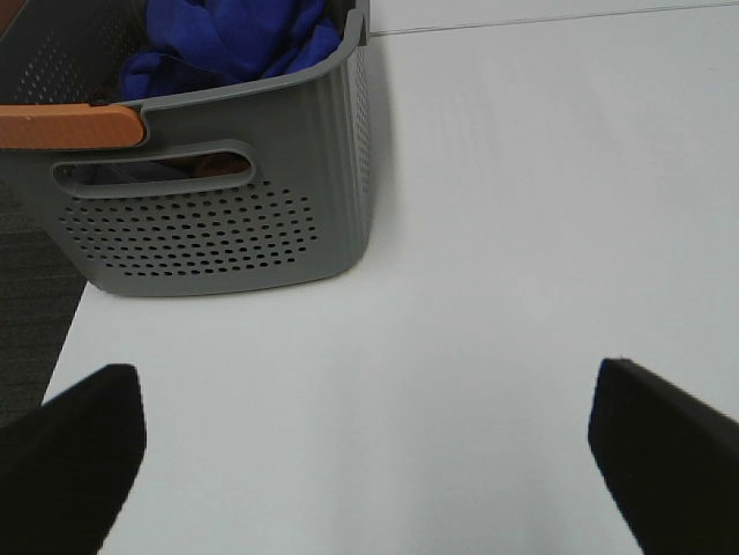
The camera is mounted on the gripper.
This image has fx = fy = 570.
**Question:** Along the tool's pointing axis, how far past the tip is the royal-blue plush towel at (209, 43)?
A: 72.0 cm B: 121.7 cm C: 205.7 cm D: 42.6 cm
**Answer:** D

**Question:** Along the tool's pointing axis, how far past the tip is the grey perforated basket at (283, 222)?
A: 45.0 cm B: 27.1 cm C: 74.8 cm
**Answer:** B

**Question:** How far sideways must you move the gripper to be aligned with the royal-blue plush towel?
A: left by 13.0 cm B: right by 13.0 cm
**Answer:** A

